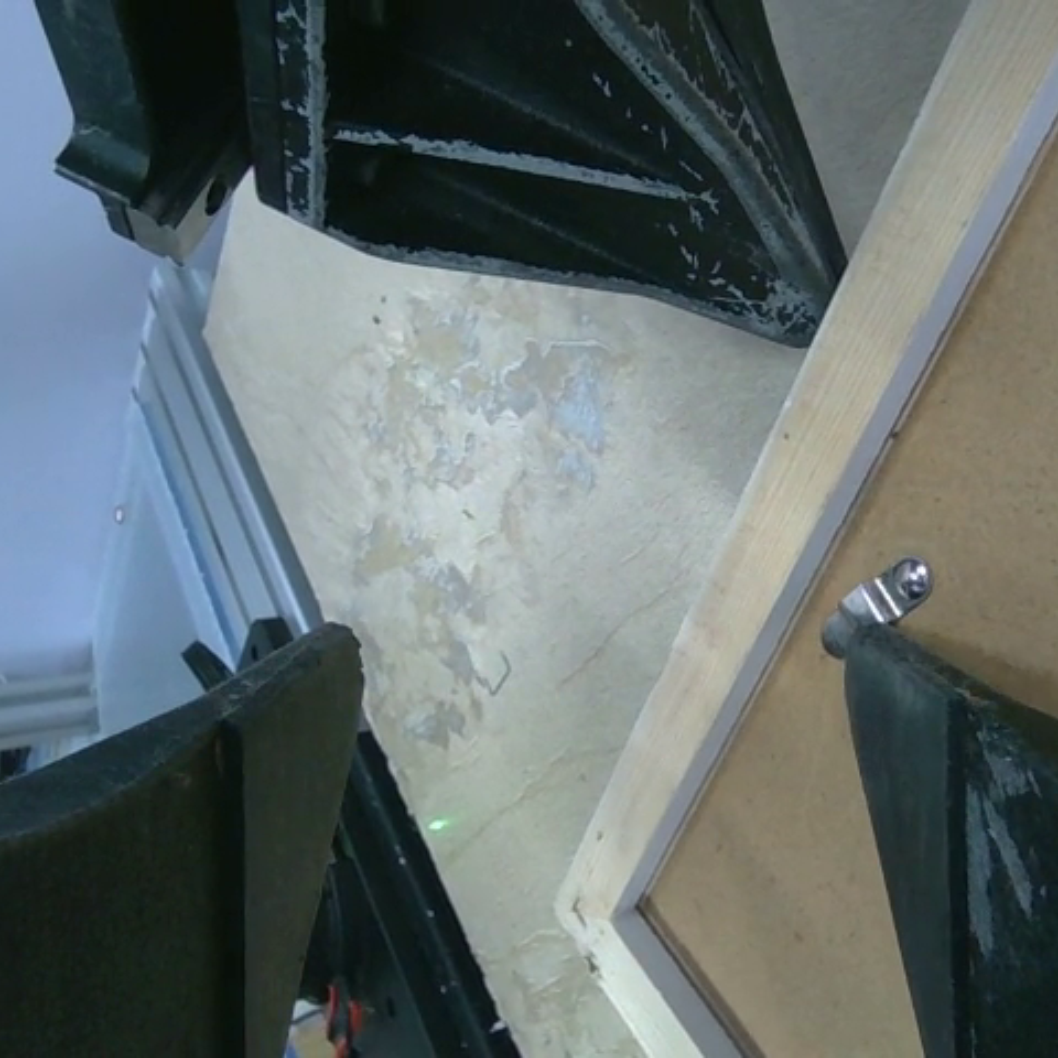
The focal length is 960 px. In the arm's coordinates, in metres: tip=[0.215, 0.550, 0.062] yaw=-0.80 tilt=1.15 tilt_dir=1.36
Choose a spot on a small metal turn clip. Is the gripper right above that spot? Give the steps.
Small metal turn clip: pixel (884, 596)
Spot straight below the gripper: (719, 629)
Gap right in the image ~ 0.027 m
Gap up in the image ~ 0.007 m
Image right, in the arm's axes = (cos(yaw), sin(yaw)) = (cos(-0.80), sin(-0.80)) = (0.697, -0.717)
Image up, in the arm's axes = (-sin(yaw), cos(yaw)) = (0.717, 0.697)
Move = gap right * image right + gap up * image up = 0.027 * (0.697, -0.717) + 0.007 * (0.717, 0.697) = (0.024, -0.014) m
Target = tip + move = (0.215, 0.550) + (0.024, -0.014) = (0.239, 0.536) m
Distance to move = sqrt(0.024**2 + (-0.014)**2) = 0.028 m
Lined up (within 0.02 m)? 0.028 >= 0.02, so no
